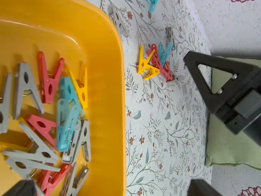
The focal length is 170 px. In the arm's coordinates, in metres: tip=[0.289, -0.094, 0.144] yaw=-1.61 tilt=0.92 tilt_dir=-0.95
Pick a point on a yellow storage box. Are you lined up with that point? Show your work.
Yellow storage box: at (2, 27)
Where the gripper would land, going straight down: (31, 147)
Error right in the image: about -0.026 m
Error up in the image: about 0.115 m
Image right, in the arm's axes = (cos(yaw), sin(yaw)) = (cos(-1.61), sin(-1.61)) = (-0.039, -0.999)
Image up, in the arm's axes = (-sin(yaw), cos(yaw)) = (0.999, -0.039)
Move = error right * image right + error up * image up = -0.026 * (-0.039, -0.999) + 0.115 * (0.999, -0.039) = (0.116, 0.021) m
New position = tip + move = (0.289, -0.094) + (0.116, 0.021) = (0.405, -0.073) m
Distance to move = sqrt(0.116^2 + 0.021^2) = 0.118 m
Lined up (within 0.02 m)? 0.118 >= 0.02, so no
